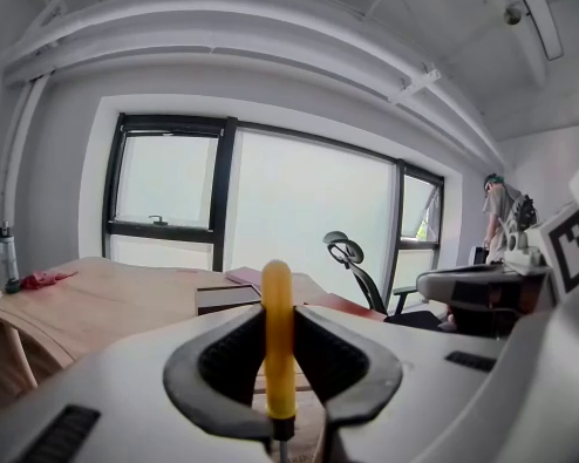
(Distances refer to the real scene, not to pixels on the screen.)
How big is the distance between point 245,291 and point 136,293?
450mm

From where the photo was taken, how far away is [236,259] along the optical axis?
4.465ft

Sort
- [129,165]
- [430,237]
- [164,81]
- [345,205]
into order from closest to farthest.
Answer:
[164,81], [129,165], [345,205], [430,237]

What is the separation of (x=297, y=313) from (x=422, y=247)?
2.503m

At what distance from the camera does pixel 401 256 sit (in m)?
1.891

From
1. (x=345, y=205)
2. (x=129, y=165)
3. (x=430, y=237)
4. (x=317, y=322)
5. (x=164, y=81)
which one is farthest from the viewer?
(x=430, y=237)

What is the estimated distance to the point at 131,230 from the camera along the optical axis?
1044mm

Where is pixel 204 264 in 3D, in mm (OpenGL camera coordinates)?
(-646, -260, -1259)

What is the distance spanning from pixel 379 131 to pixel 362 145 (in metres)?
0.268

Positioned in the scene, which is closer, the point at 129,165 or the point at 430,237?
the point at 129,165

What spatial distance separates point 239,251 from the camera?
1.362 m

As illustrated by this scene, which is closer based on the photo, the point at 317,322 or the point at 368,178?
the point at 317,322

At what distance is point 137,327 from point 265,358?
1.743ft

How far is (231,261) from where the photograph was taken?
1352 millimetres

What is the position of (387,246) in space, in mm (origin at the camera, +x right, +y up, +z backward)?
(1052, -173, -1792)

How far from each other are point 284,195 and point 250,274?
764 millimetres

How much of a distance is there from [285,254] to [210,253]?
1.971ft

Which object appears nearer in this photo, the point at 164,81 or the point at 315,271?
the point at 164,81

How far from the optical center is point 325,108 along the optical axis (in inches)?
41.91

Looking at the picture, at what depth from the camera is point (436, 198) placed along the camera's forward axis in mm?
1976

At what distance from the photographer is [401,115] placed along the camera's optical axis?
120.6cm

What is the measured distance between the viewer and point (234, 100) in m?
0.908

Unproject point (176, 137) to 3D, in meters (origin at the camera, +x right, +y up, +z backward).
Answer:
(-0.864, 0.716, -1.091)
